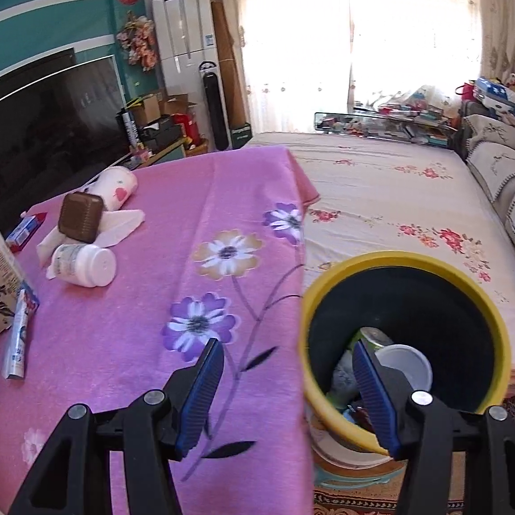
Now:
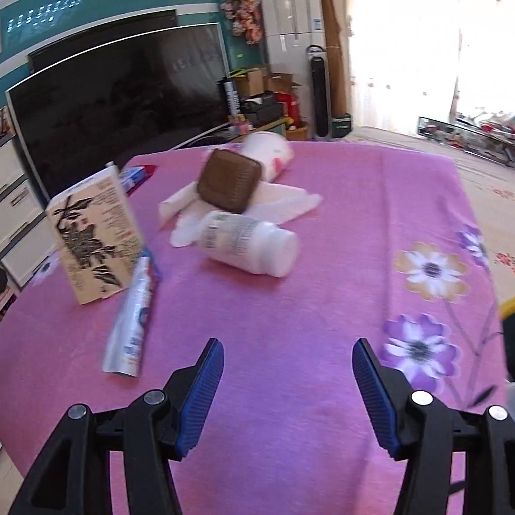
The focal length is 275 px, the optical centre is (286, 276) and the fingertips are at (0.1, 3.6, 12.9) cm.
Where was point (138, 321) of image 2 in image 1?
[20, 337]
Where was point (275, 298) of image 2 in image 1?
[103, 302]
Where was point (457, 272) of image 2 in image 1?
[252, 249]
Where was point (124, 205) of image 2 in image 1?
[4, 253]
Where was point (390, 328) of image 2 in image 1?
[174, 309]
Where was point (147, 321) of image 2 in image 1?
[27, 336]
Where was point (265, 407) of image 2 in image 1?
[88, 383]
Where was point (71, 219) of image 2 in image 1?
out of view
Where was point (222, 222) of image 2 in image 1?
[63, 252]
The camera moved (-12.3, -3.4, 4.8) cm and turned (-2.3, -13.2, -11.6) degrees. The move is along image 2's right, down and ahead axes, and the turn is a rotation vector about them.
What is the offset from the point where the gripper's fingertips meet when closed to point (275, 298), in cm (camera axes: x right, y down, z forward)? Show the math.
Same point in image 1: (103, 302)
Lens distortion: too large to triangulate
Depth: about 22.6 cm
Right of the camera = (x - centre x) * depth / focal length = (275 - 286) * 22.6 / 275 = -0.9 cm
Down from the camera = (y - centre y) * depth / focal length = (298 - 276) * 22.6 / 275 = 1.8 cm
Offset = (right, down, depth) - fingertips = (-0.9, 1.8, 22.6) - (0.1, 3.6, 12.9) = (-1.0, -1.8, 9.7) cm
Between the fingers? no
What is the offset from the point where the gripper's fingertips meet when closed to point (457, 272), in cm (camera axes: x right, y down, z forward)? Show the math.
Same point in image 1: (252, 249)
Lens distortion: too large to triangulate
Depth: about 22.1 cm
Right of the camera: about 15.9 cm
Down from the camera: about -0.4 cm
Offset = (right, down, depth) - fingertips = (15.9, -0.4, 22.1) - (0.1, 3.6, 12.9) = (15.8, -4.0, 9.2) cm
Between the fingers? no
